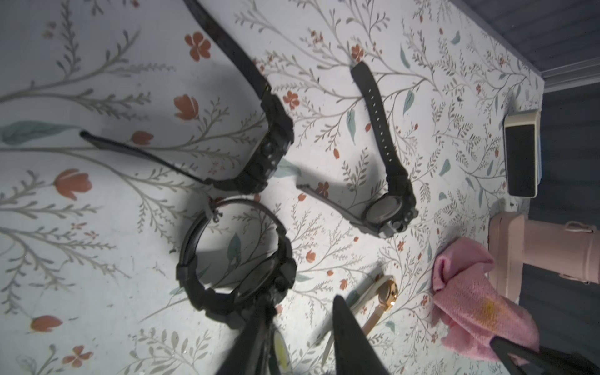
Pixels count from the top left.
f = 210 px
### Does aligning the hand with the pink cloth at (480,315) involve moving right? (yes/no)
Yes.

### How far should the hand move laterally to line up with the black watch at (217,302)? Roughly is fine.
Best guess: 5 cm left.

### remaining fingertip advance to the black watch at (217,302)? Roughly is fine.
Around 3 cm forward.

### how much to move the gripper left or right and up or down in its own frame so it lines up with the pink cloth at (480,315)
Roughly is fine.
Move 22 cm right and 16 cm down.

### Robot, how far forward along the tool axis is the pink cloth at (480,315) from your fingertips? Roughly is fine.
10 cm from the fingertips.

